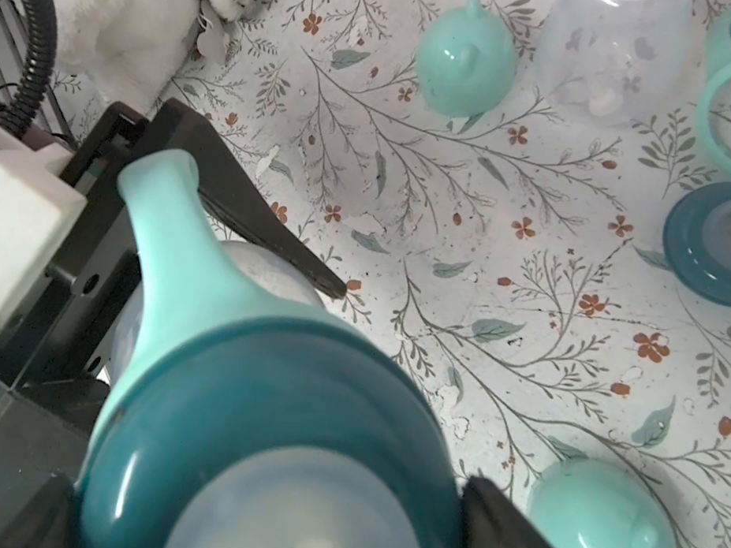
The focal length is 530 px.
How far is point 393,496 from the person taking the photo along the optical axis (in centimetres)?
8.7

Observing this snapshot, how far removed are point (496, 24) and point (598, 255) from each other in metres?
0.15

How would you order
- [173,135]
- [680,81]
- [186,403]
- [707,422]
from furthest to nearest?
[680,81] → [707,422] → [173,135] → [186,403]

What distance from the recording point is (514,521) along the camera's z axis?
0.301 ft

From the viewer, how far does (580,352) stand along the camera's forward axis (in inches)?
14.16

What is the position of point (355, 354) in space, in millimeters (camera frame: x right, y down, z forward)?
(-2, 12, 91)

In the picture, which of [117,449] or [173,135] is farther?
[173,135]

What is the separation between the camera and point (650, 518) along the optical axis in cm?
29.9

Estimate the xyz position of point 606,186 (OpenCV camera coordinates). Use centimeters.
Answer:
(15.1, -5.5, 37.3)

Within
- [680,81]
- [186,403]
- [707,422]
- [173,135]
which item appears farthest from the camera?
[680,81]

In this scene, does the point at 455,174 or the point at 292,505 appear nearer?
the point at 292,505

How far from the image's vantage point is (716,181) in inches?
14.20

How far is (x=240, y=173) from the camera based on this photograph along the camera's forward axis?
0.18 m

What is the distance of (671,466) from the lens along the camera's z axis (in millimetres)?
341

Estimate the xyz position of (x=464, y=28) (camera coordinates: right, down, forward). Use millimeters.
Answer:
(63, -154, 356)

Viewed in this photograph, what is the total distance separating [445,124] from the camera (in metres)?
0.40

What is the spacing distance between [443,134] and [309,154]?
10.4 centimetres

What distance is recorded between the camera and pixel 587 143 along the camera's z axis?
38.0 centimetres

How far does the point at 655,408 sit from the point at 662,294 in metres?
0.06

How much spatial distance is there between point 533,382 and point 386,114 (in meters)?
0.20

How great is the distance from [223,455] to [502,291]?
12.37 inches

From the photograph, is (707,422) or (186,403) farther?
(707,422)

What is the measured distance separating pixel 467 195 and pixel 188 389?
0.33m
